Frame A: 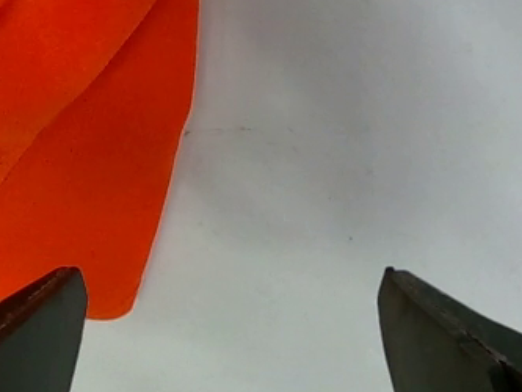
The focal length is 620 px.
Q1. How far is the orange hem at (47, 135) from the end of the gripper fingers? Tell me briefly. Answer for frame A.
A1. Distance is 71 mm.

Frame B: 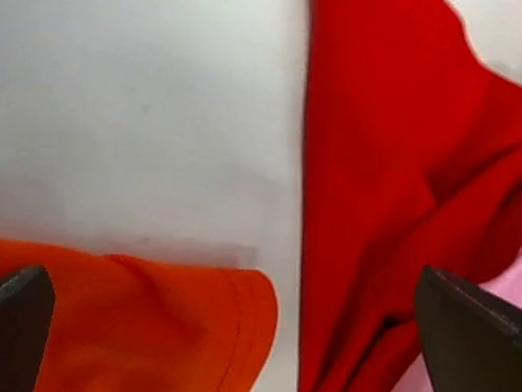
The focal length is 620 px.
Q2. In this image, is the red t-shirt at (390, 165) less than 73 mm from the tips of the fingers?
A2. No

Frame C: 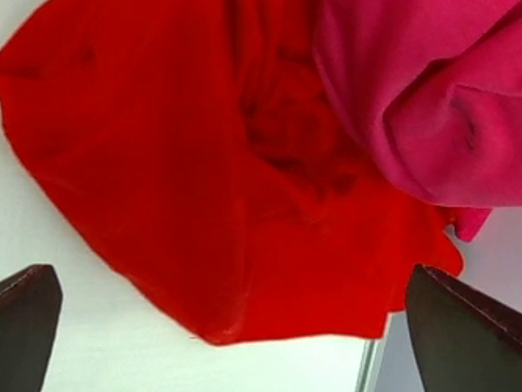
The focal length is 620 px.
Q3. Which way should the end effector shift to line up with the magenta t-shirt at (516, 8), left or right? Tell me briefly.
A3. Right!

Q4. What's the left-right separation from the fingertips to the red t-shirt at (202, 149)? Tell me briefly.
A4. 10 mm to the left, more or less.

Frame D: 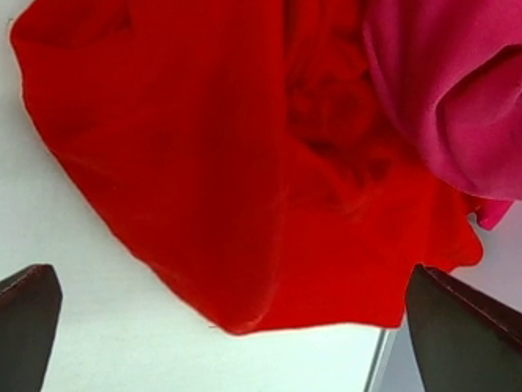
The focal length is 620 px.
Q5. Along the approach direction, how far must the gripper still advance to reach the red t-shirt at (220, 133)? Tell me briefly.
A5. Close to 66 mm.

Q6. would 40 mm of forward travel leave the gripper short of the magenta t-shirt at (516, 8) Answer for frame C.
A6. Yes

